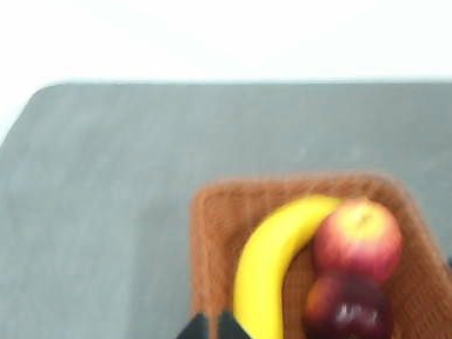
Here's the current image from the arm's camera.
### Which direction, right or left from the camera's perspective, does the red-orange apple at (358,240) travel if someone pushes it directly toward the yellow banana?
Left

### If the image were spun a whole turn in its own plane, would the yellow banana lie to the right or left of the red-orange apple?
Left

